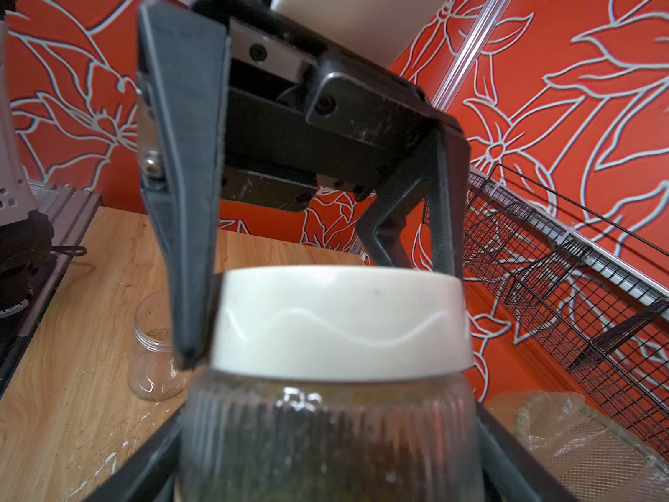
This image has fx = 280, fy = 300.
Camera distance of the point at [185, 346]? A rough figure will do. Around 7 centimeters.
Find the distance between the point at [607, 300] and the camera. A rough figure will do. The point at [607, 300] sits about 45 centimeters away.
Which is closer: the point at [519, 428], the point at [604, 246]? The point at [519, 428], it seems.
